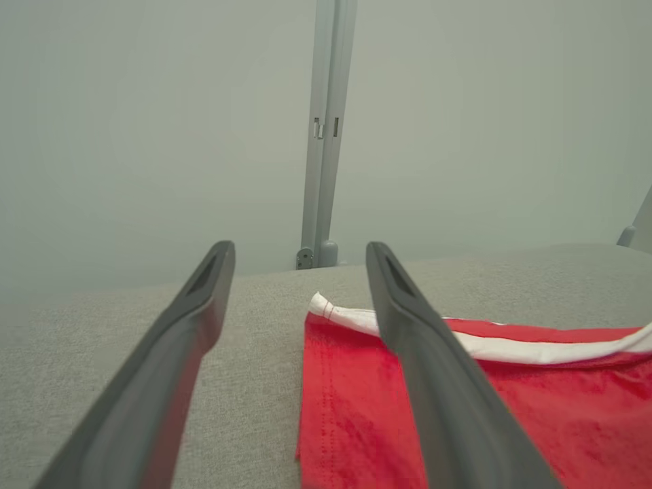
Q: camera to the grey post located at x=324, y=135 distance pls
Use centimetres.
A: 61.3cm
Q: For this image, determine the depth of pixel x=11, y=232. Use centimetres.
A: 49.2cm
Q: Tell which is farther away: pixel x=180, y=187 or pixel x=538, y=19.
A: pixel x=538, y=19
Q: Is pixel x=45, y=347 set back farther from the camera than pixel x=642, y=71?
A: no
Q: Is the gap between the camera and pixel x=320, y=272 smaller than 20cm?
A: no
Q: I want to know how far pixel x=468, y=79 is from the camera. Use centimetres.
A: 65.7cm
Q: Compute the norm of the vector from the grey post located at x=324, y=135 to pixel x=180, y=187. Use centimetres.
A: 27.8cm
